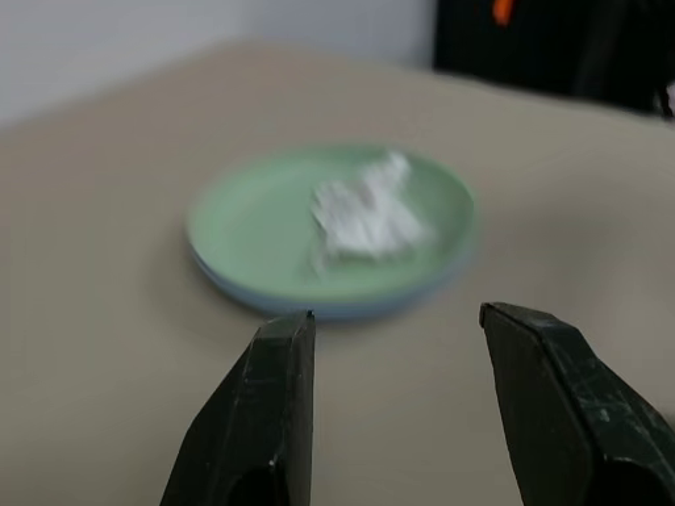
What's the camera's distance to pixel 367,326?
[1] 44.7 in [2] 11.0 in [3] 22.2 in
2
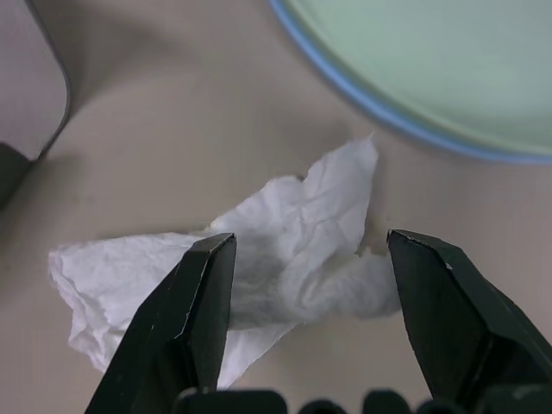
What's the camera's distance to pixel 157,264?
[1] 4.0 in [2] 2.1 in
1
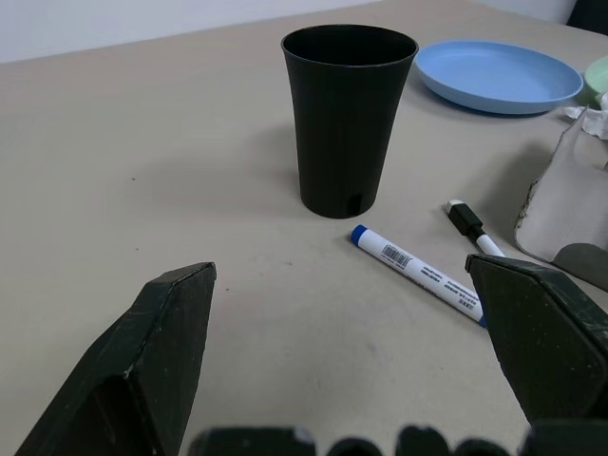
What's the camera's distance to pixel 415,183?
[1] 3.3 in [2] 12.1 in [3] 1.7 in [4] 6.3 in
2
